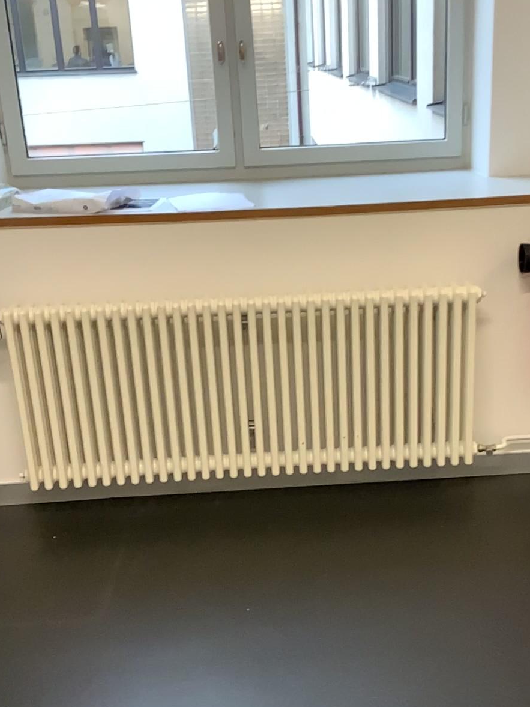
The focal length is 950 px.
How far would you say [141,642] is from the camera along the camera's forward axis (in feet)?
8.08

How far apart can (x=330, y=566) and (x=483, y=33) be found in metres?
1.88

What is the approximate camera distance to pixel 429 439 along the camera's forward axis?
3.18m

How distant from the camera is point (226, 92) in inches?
143

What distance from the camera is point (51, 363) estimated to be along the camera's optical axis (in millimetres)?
3021

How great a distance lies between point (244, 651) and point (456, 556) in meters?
0.75

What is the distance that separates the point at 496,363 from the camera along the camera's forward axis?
3180 millimetres

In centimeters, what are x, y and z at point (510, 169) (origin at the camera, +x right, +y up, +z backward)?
(88, 66, -342)

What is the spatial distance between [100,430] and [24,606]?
2.09ft

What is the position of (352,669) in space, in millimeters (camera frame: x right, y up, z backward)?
(215, -776, -2301)

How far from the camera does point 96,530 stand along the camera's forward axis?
308cm

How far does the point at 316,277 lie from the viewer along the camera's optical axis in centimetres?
308

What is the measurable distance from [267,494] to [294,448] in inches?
9.0

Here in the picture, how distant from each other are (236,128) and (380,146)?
1.81ft

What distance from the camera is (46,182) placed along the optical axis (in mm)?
3680

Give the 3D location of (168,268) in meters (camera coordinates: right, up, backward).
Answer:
(-0.31, 0.27, -3.07)

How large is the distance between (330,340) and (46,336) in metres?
0.88

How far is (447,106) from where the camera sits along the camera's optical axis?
11.4 feet
